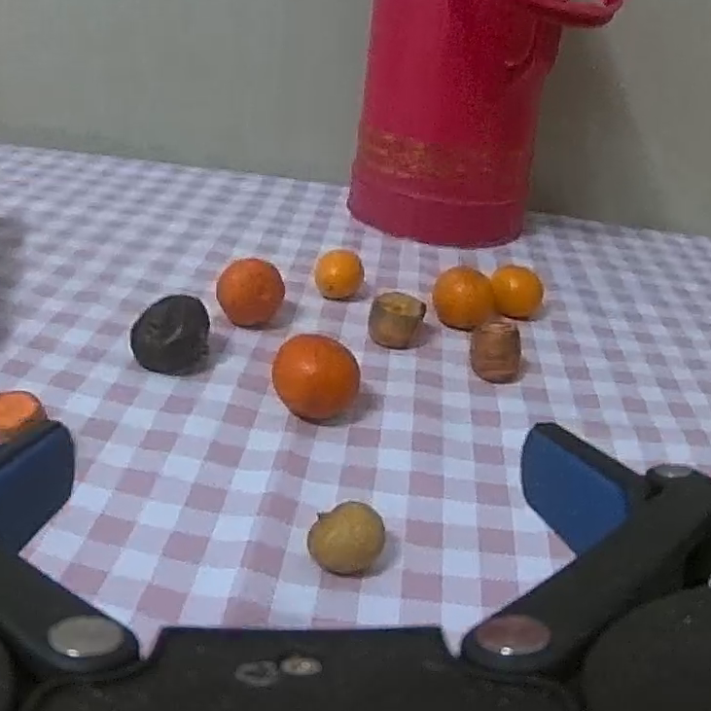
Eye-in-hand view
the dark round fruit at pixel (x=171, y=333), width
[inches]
roughly 1.6 inches
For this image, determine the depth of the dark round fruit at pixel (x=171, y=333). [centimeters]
roughly 35.8 centimeters
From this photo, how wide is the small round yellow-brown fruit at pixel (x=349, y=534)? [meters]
roughly 0.028 meters
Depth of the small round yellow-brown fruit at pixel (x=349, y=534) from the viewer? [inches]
roughly 9.6 inches
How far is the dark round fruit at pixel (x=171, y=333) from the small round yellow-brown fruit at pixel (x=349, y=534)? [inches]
roughly 6.0 inches
